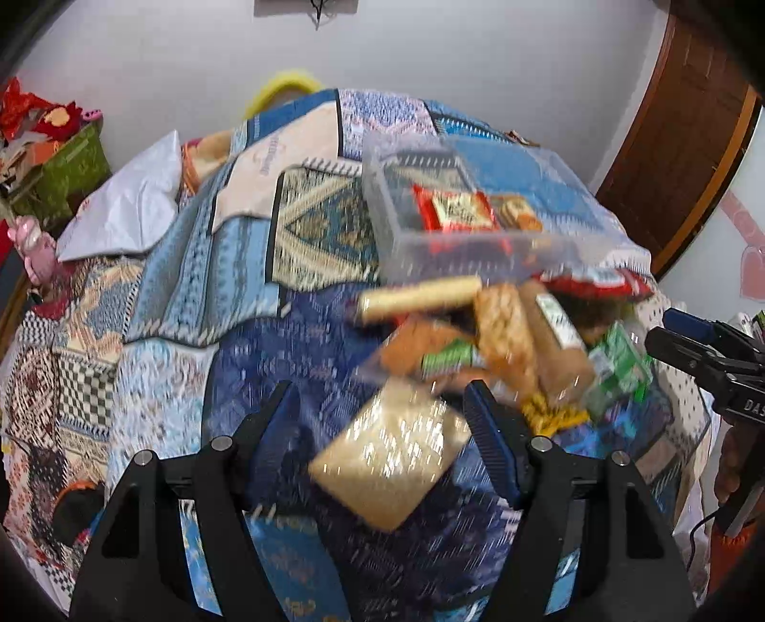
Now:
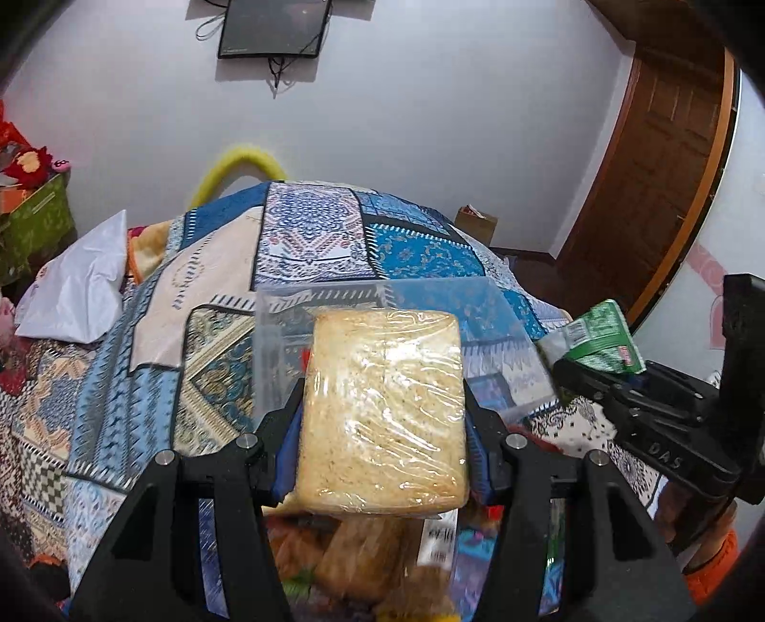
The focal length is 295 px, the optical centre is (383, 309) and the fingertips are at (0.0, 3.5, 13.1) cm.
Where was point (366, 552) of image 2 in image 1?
[515, 326]
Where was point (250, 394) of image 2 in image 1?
[351, 231]
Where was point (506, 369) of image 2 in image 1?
[571, 235]
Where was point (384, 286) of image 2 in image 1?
[461, 160]
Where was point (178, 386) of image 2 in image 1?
[271, 231]
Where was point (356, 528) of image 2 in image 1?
[498, 309]
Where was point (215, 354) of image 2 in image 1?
[309, 205]
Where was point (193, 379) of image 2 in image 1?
[287, 225]
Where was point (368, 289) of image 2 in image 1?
[448, 159]
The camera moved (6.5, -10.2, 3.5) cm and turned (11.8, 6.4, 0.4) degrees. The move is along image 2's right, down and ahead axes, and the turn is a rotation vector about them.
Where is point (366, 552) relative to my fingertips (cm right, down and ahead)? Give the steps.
Same point in image 1: (515, 326)
Lens distortion: too large to triangulate
Depth by eye: about 12.9 cm
Right of the camera: about -1.0 cm
Down from the camera: about 14.3 cm
Offset = (right, down, depth) - fingertips = (-1.0, 14.3, 12.9) - (0.0, 3.5, 13.1) = (-1.0, 10.8, -0.2) cm
Is that point where the fingertips would close? no
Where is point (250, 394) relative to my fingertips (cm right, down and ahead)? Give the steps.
Same point in image 1: (351, 231)
Lens distortion: too large to triangulate
Depth by eye: about 25.8 cm
Right of the camera: about -13.0 cm
Down from the camera: about 8.4 cm
Offset = (right, down, depth) - fingertips = (-13.0, 8.4, 25.8) - (0.0, 3.5, 13.1) = (-13.0, 4.9, 12.7) cm
Is that point where the fingertips would close? no
